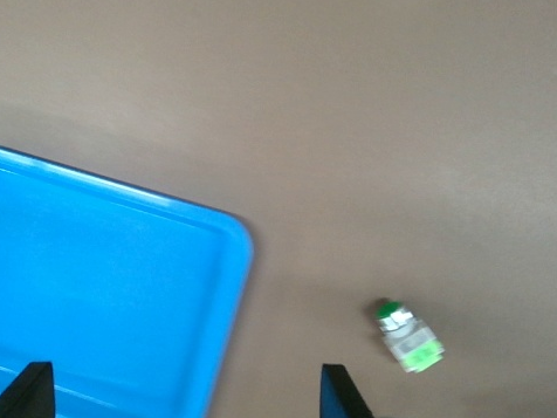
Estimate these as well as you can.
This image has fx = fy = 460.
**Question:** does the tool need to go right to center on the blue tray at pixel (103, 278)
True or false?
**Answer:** False

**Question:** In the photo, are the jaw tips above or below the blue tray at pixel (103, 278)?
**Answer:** Below

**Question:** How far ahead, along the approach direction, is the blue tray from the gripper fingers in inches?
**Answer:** 12.2 in

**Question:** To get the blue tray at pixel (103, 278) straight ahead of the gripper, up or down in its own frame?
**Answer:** Down

